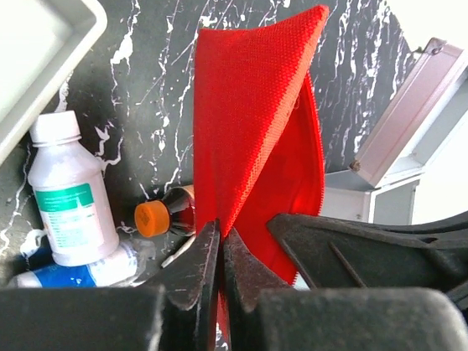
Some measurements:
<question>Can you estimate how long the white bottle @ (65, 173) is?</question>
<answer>10 centimetres.</answer>
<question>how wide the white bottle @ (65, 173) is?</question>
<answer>4 centimetres.</answer>
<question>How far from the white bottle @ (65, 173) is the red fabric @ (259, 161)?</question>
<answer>14 centimetres.</answer>
